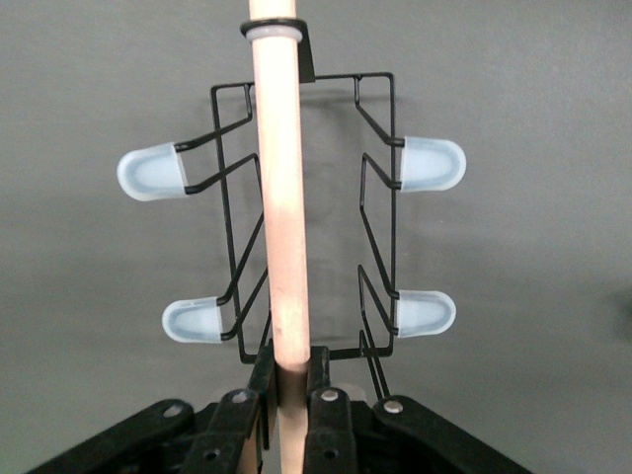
depth of the point at <517, 425>
Roughly 16.2 in.
For this image, determine the depth of the point at <315, 229>.
13.8 in, roughly.
Say how far the point at <315, 229> is from the point at <93, 160>.
Looks like 8.0 in.
How much is the distance from the point at <517, 425> to the point at <243, 356>?
Roughly 12.1 in.
At what distance from the camera does the point at <384, 322> appear?
Somewhere near 13.7 in.
